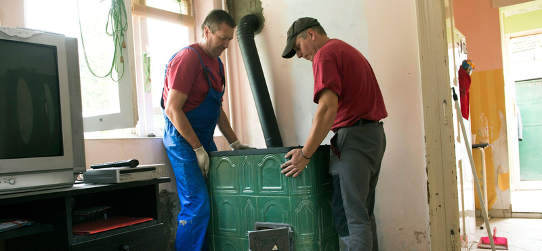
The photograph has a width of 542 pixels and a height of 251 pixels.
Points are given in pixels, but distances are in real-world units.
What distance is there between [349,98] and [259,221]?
91 cm

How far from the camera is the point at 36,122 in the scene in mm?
1346

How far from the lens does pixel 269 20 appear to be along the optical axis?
9.71ft

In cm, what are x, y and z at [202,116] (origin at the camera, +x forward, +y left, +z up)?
(228, 45, 6)

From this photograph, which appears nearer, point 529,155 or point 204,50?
point 204,50

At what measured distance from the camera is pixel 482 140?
421 centimetres

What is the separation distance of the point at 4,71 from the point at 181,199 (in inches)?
50.2

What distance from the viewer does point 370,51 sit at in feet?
7.99

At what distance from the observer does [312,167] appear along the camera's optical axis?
1.97 metres

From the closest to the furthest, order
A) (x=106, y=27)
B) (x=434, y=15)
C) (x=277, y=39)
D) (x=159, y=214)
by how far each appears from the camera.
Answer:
(x=159, y=214), (x=106, y=27), (x=434, y=15), (x=277, y=39)

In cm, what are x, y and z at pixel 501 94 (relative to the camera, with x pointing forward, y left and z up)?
(420, -278, 37)

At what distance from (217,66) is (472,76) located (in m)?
3.46

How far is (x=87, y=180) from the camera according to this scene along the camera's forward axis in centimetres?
152

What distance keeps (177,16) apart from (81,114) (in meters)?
1.64

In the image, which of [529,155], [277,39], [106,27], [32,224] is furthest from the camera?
[529,155]

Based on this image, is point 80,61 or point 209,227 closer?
point 80,61

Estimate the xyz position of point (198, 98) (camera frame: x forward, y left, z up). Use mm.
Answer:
(2266, 474, 178)

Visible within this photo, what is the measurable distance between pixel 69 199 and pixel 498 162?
4616mm

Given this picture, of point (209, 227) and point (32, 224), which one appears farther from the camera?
point (209, 227)

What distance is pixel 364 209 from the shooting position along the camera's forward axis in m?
1.77

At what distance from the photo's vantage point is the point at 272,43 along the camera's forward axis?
2953 mm

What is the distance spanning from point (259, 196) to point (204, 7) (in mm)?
1827

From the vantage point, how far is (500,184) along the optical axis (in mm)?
4172
